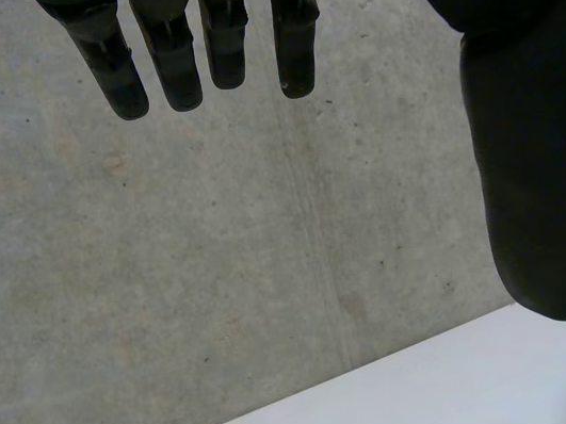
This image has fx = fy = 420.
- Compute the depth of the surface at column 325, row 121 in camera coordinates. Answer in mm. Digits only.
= 655
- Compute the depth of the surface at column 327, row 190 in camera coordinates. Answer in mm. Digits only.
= 656
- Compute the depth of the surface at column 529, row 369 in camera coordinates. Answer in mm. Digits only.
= 556
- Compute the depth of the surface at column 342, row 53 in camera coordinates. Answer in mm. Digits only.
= 661
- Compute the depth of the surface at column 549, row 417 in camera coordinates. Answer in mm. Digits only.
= 465
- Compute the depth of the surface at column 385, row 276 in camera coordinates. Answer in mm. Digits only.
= 682
